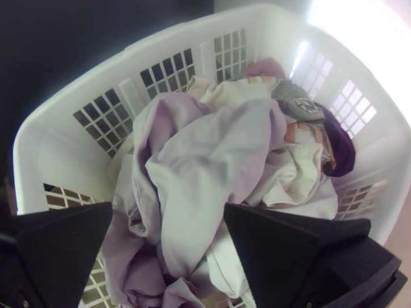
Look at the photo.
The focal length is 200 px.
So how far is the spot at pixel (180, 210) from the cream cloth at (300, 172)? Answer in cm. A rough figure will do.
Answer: Close to 15 centimeters.
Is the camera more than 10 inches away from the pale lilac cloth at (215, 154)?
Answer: Nope.
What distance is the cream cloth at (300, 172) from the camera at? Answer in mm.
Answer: Looks like 229 millimeters.
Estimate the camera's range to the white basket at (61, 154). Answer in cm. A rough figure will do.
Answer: I'd say 26 centimeters.
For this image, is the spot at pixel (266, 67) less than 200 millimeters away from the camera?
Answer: Nope.
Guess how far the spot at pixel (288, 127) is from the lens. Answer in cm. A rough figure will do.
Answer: Roughly 28 centimeters.
